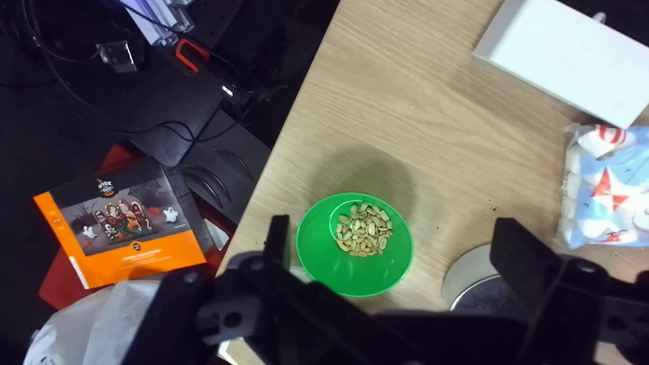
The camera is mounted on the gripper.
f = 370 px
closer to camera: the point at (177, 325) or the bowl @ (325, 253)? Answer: point at (177, 325)
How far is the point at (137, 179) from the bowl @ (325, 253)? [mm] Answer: 400
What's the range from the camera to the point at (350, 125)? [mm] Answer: 511
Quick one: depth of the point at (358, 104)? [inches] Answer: 19.7
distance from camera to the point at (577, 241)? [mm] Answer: 471
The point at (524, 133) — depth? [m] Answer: 0.478
